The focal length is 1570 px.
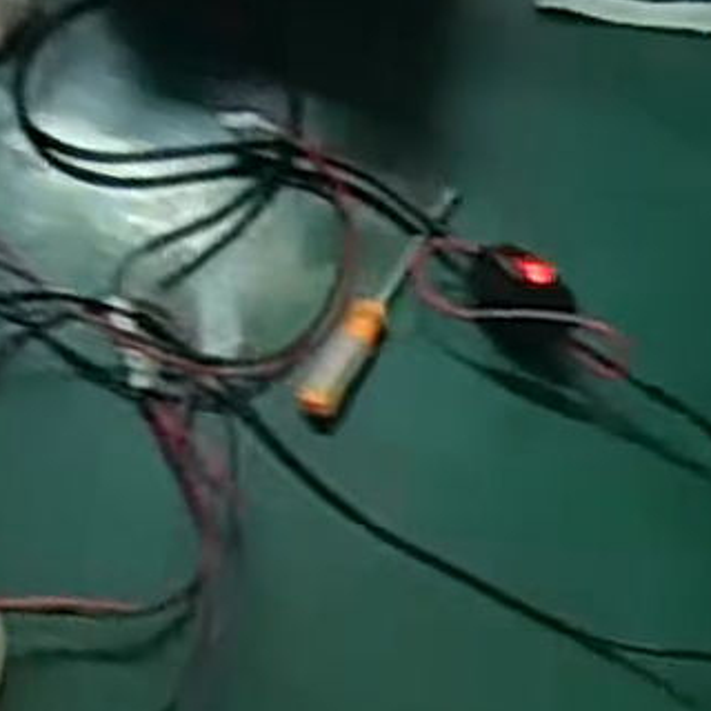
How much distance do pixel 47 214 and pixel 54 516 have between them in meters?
0.130

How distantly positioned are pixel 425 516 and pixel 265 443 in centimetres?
7.1

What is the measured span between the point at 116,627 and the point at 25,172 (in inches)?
8.29

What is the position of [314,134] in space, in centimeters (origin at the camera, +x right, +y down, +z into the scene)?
(-1.8, -9.7, 68.4)

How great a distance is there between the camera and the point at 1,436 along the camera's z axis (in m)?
0.656

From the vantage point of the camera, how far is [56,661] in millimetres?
603

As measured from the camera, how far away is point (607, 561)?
0.629 metres

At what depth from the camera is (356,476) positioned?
0.636 metres

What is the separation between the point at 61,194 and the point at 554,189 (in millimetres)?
218

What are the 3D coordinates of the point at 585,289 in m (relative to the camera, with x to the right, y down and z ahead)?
(0.107, -0.031, 0.729)

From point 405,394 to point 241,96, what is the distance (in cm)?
15.0

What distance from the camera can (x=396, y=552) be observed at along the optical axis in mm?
629

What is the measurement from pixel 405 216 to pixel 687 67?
0.149 meters

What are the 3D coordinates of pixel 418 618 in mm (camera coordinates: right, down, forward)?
(26, 106, 635)

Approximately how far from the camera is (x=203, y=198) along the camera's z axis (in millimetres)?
676

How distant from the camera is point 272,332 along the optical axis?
652 mm

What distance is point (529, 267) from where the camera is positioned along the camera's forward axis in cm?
64.7

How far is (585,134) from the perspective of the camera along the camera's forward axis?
27.44 inches
